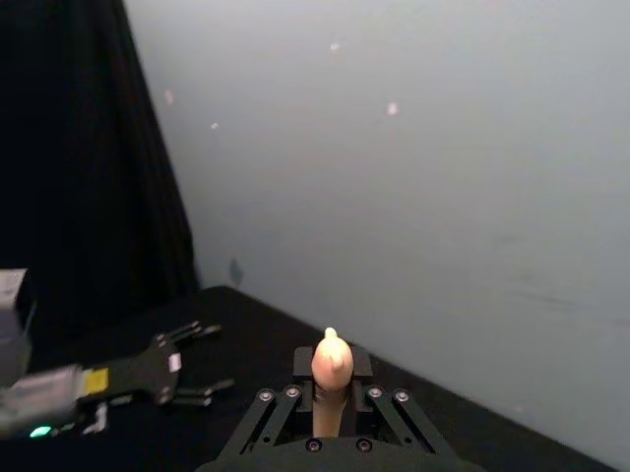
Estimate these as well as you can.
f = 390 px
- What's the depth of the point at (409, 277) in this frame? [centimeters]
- About 50.3 cm
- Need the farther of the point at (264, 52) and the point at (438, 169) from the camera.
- The point at (264, 52)
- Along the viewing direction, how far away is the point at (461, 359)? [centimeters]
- About 47.7 cm
